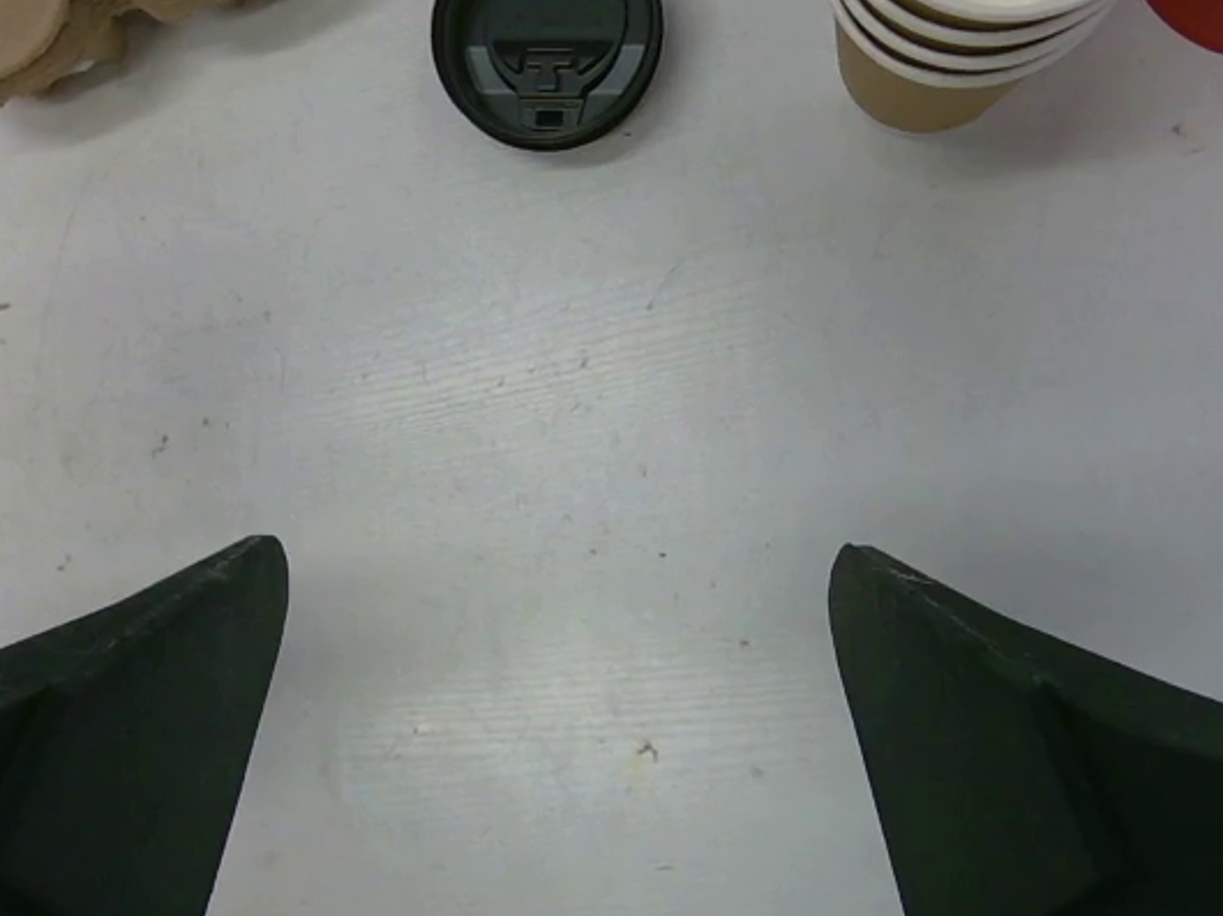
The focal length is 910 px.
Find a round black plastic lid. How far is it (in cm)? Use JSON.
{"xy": [550, 24], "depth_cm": 36.6}
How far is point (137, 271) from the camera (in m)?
0.428
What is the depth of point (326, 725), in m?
0.411
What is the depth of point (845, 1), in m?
0.268
